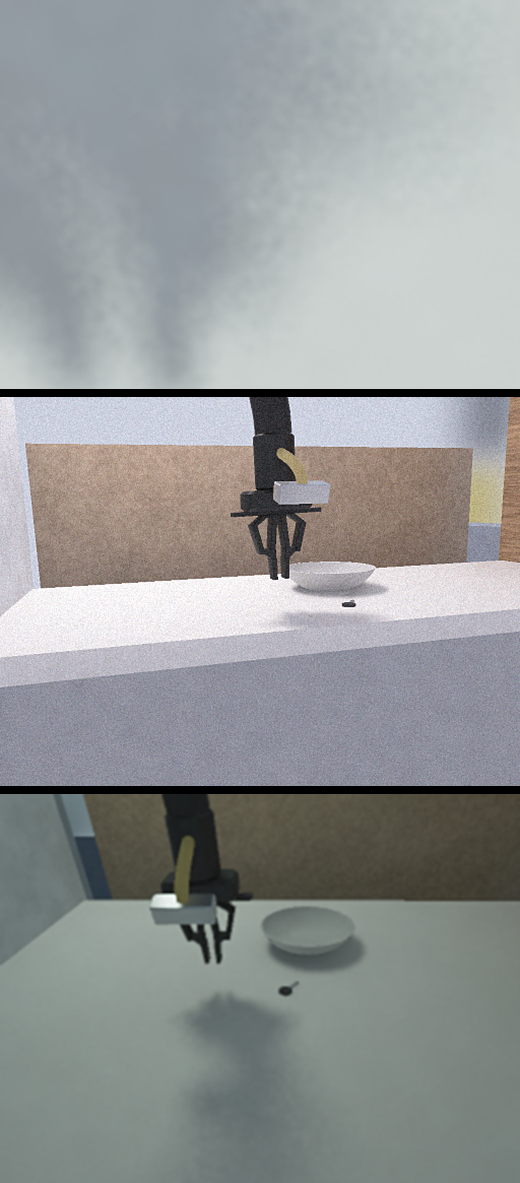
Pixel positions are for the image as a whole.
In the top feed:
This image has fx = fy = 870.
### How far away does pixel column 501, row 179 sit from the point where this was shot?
The depth is 0.160 m.

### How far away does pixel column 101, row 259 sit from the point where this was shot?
The depth is 0.159 m.

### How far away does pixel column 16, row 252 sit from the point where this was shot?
The depth is 0.158 m.

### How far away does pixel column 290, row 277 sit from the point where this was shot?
The depth is 0.162 m.

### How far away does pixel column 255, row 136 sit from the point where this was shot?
The depth is 0.155 m.

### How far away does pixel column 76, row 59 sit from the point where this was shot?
The depth is 0.150 m.

